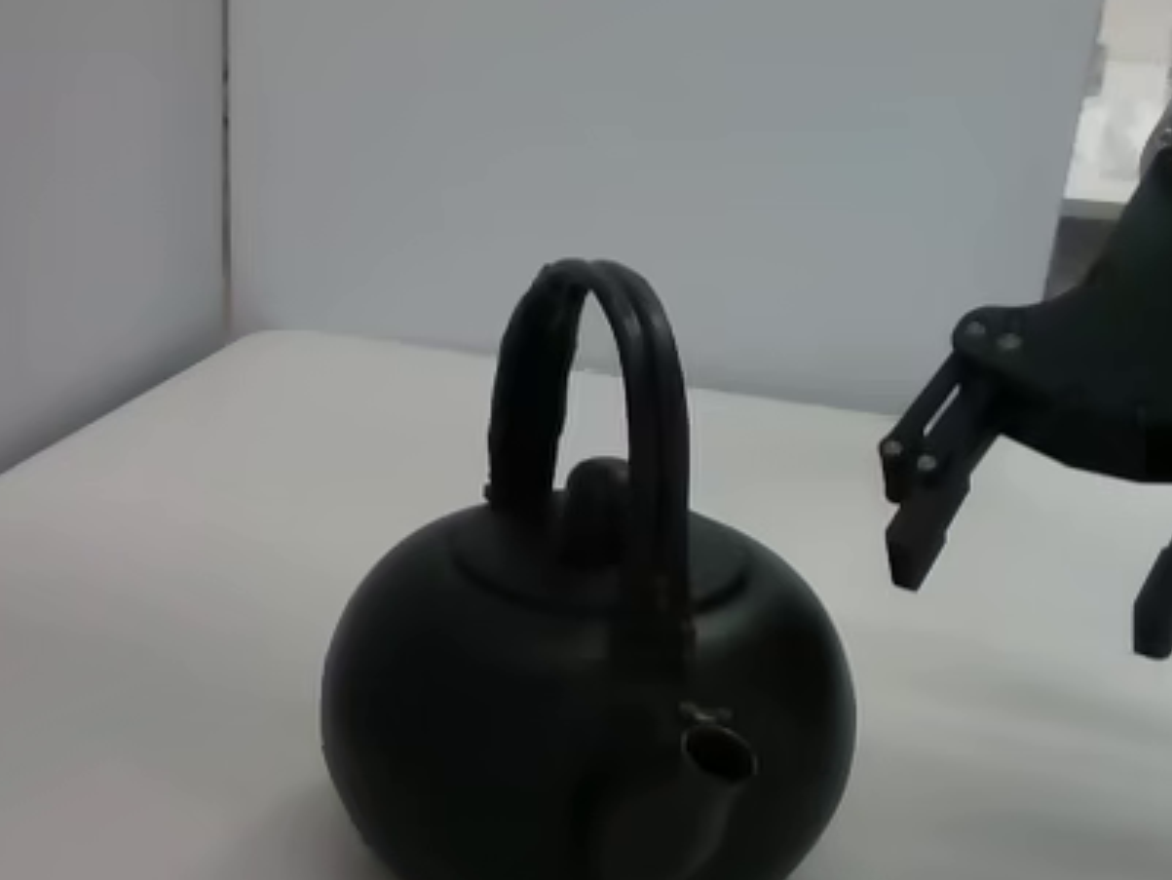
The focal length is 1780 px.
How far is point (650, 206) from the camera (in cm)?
84.6
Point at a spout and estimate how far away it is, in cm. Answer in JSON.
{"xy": [664, 822], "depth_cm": 36.6}
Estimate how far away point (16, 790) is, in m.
0.49
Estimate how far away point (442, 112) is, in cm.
84.9
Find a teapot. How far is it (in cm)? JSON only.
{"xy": [591, 700], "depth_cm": 39.7}
